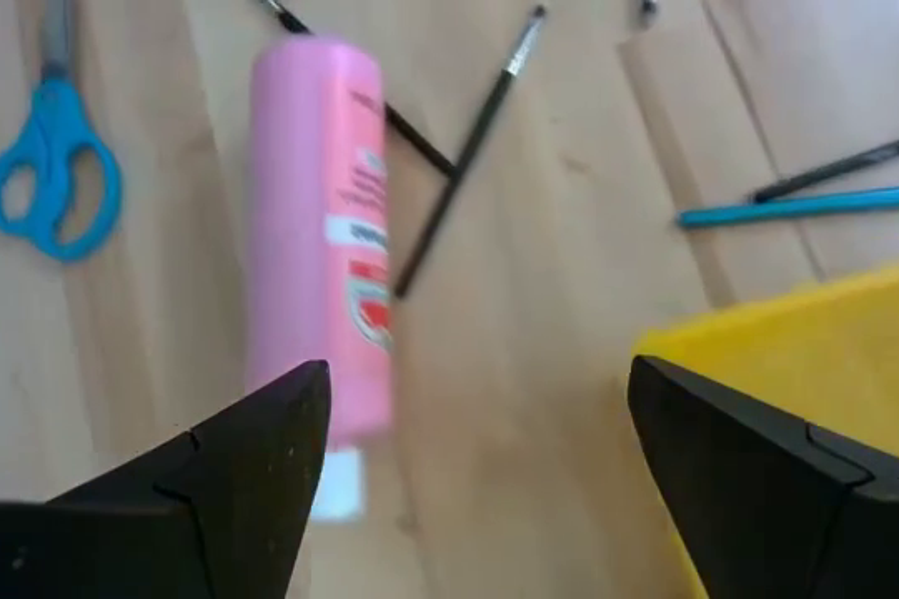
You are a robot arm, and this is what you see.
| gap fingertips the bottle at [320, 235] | 9.3 centimetres |
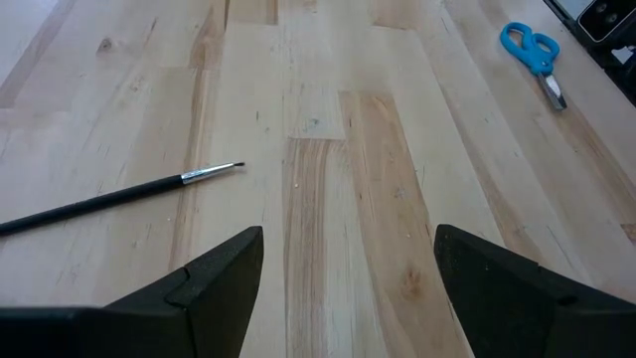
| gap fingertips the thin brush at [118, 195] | 12.8 centimetres |
